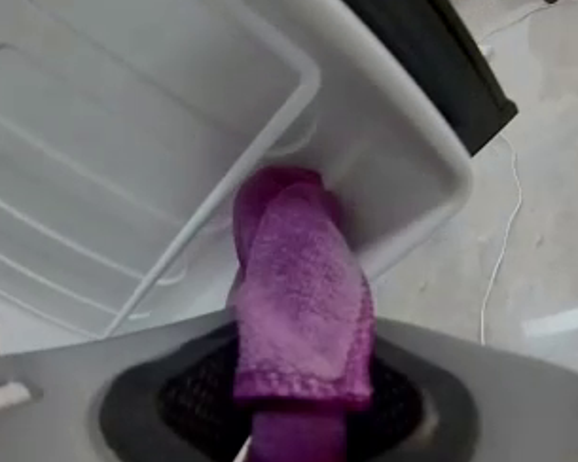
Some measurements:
Question: does the point at (537,222) sit closer to the lens than the point at (406,303) does
Answer: Yes

Question: What's the distance to the point at (516,163) from the camera position? Report lengths in centimetres.
Answer: 79.2 centimetres

Question: Which is further into the scene, the point at (385,283) or the point at (205,332)?
Answer: The point at (385,283)

Question: how far away is the point at (406,294) from the camera in this shot
Report lengths in centimetres.
Answer: 98.0 centimetres

Question: How far off is the point at (544,97) from whoever took this picture? Report lengths in centimetres.
Answer: 73.9 centimetres

